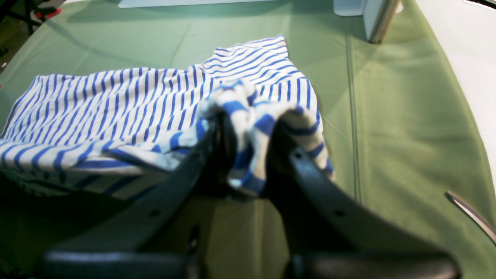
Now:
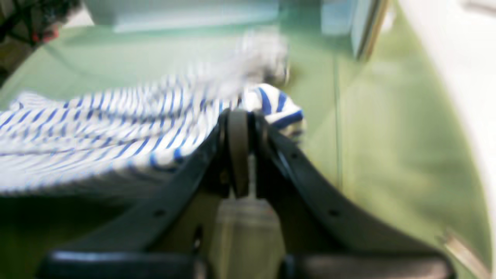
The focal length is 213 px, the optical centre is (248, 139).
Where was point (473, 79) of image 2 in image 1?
[477, 62]
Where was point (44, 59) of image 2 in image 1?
[49, 36]
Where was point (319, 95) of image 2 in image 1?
[334, 75]
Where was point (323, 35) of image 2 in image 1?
[336, 15]
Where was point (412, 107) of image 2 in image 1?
[421, 86]
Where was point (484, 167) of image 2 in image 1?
[484, 141]
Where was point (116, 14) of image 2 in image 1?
out of view
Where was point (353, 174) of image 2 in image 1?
[368, 147]
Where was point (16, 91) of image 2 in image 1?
[24, 68]
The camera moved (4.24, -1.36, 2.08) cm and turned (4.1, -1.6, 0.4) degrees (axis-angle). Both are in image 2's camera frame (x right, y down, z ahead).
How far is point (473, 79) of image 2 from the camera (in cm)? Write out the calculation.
Match in image 1: (477, 62)
Lens distortion: too large to triangulate
Depth ≈ 32.6 cm
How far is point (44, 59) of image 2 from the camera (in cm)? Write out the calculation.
Match in image 1: (49, 36)
Lens distortion: small
Corrected for the turn = (49, 36) rotated by (-4.1, 1.6, -0.4) degrees = (65, 58)
Parallax in x = 65 − 44 = 21 px
Pixels from centre = 65 − 248 = -183 px
Depth = (focal length × move right − pixels from centre × move ahead) ÷ parallax = (213 × 4.24 − (-183) × 2.08) ÷ 21 = (903.12 − (-380.64)) ÷ 21 = 1283.76 ÷ 21 = 61.1 cm
